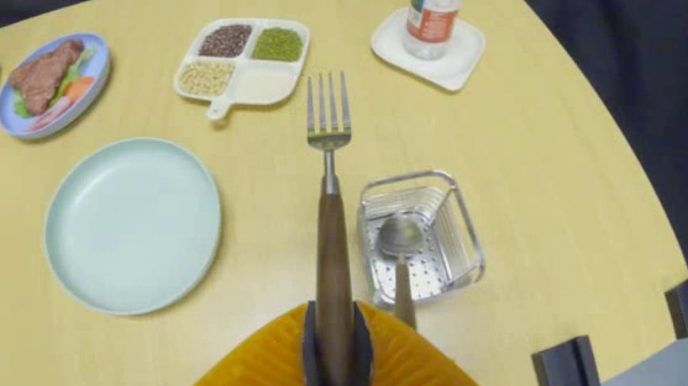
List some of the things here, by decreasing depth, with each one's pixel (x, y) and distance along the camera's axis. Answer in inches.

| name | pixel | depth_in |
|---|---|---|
| white divided dish | [466, 45] | 20.2 |
| white divided dish | [255, 83] | 18.4 |
| meat steak | [38, 79] | 17.3 |
| light green plate | [134, 227] | 13.9 |
| metal spoon | [400, 236] | 13.1 |

